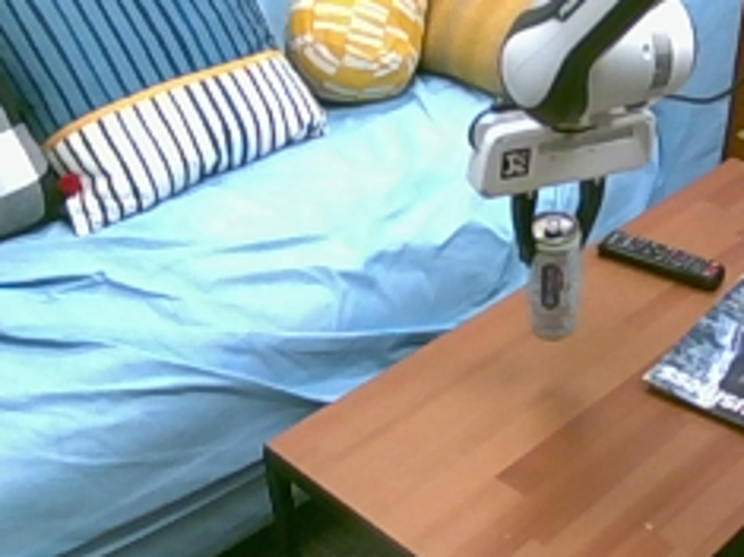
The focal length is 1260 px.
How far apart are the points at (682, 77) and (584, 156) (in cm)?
17.6
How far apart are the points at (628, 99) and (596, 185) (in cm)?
21.7
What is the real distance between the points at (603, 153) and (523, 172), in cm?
9.0
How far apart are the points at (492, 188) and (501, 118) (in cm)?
6.9
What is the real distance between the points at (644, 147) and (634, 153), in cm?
1.2
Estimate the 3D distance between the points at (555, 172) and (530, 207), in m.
0.046
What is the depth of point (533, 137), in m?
1.214
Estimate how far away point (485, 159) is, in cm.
120.4
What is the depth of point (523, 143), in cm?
121.4
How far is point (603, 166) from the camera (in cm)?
127.6
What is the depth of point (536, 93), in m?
1.049
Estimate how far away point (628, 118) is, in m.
1.244
